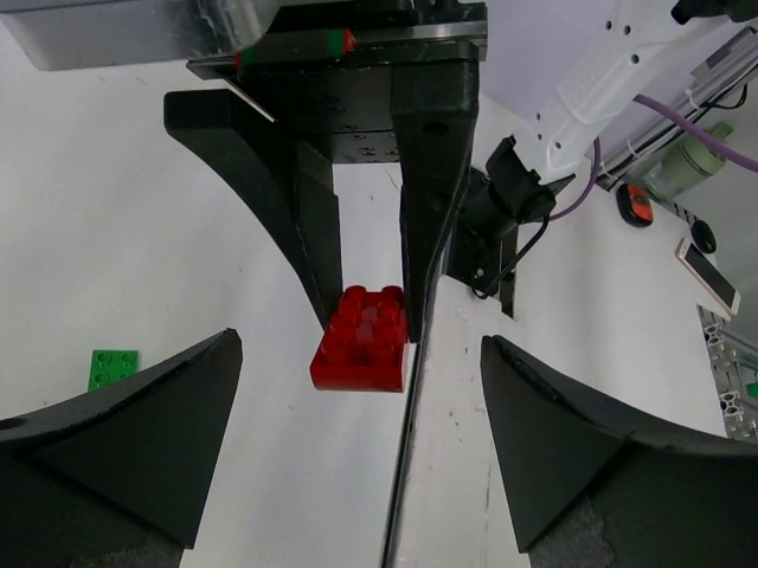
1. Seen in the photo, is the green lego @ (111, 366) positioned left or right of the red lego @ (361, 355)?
Left.
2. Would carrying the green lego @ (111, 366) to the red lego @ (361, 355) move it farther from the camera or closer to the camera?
Closer.
